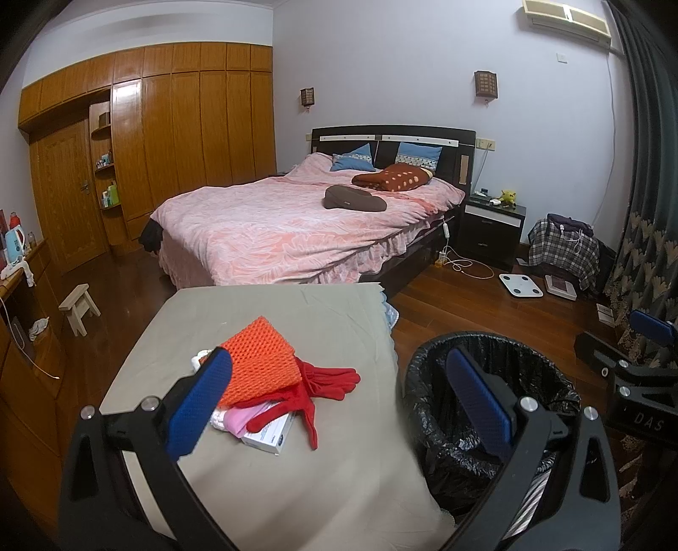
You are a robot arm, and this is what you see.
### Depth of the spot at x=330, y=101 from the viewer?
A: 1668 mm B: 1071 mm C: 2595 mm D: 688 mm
C

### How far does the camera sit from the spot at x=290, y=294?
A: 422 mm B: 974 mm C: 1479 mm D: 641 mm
D

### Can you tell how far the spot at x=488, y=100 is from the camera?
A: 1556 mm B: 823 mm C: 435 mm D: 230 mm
A

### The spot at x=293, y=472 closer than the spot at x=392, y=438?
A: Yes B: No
A

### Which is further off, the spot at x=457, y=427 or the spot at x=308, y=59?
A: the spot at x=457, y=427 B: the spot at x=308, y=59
B

